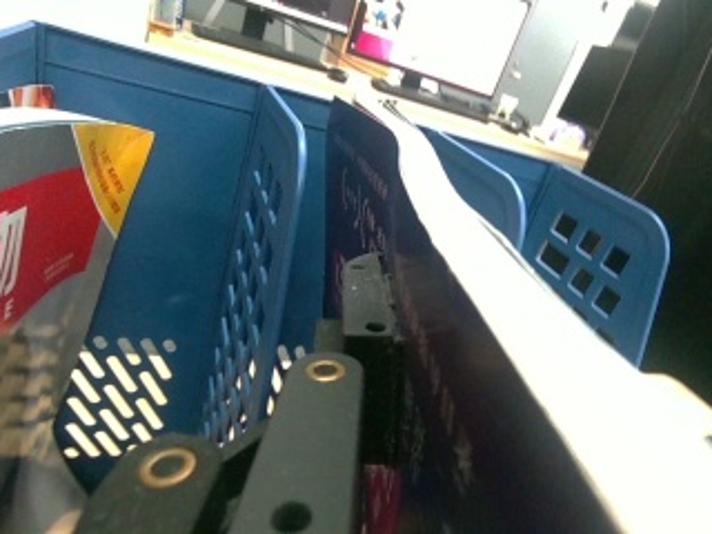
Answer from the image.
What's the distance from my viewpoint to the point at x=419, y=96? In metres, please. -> 1.720 m
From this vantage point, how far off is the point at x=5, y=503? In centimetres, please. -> 17.8 cm
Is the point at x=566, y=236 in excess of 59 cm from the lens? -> nope
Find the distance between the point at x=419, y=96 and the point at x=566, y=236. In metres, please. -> 1.575 m
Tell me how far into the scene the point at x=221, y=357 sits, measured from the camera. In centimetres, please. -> 21.9 cm
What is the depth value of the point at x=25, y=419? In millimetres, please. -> 184 mm
